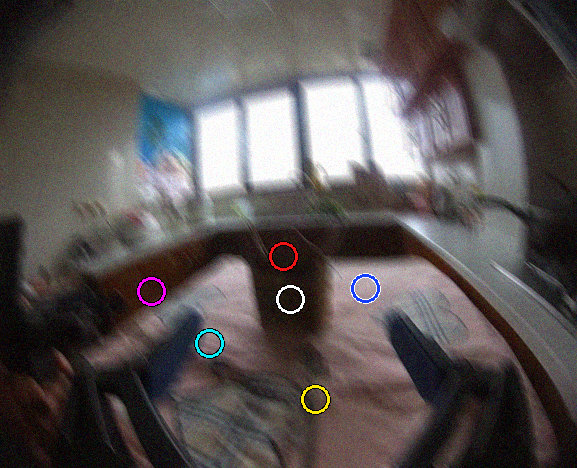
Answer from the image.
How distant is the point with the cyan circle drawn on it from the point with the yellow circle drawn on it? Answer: 23.1 centimetres.
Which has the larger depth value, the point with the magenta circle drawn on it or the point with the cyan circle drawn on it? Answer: The point with the magenta circle drawn on it.
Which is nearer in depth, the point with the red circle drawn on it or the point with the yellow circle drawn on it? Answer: The point with the yellow circle drawn on it.
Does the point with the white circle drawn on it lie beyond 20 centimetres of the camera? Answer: Yes.
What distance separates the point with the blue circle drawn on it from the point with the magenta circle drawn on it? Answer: 117.8 centimetres.
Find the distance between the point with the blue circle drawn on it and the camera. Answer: 57.1 centimetres.
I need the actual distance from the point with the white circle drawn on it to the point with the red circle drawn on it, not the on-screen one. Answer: 9.7 centimetres.
